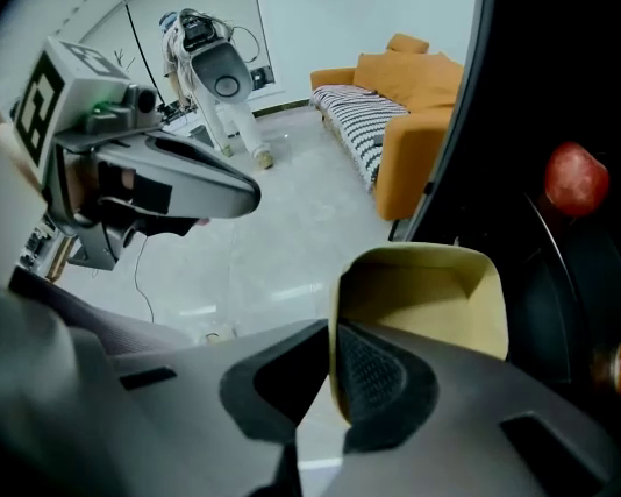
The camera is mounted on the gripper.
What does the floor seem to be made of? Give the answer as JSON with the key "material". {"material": "glossy tile"}
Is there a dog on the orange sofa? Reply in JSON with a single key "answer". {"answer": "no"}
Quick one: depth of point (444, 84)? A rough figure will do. 43 cm
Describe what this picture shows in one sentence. A gripper holds a pale yellow open container in a room with an orange sofa, a shiny pale floor, another gripper device on the left and a person wearing a backpack-like device in the background.
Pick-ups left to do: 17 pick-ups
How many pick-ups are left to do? There are 17 pick-ups left to do.
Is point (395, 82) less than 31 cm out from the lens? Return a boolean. false
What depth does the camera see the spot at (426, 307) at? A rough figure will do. 13 cm
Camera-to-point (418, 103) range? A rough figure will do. 60 cm
